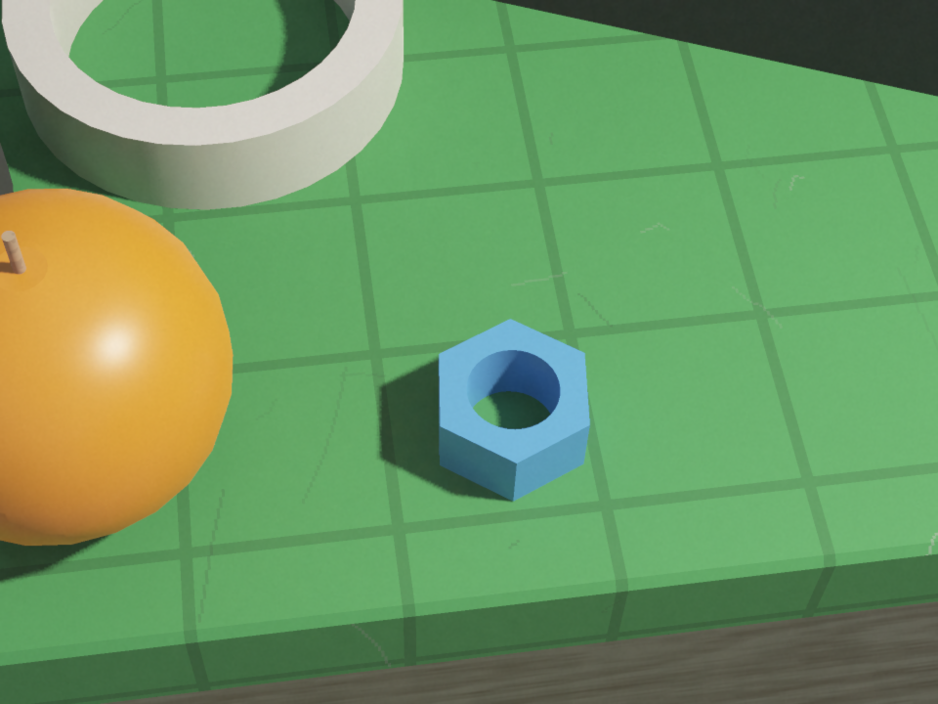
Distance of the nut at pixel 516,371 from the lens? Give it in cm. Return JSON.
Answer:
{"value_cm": 37.5}
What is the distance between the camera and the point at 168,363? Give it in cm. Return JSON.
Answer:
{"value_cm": 32.0}
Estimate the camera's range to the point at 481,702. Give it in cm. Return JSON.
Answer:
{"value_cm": 121.7}
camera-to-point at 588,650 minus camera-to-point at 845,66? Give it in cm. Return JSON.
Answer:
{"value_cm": 80.6}
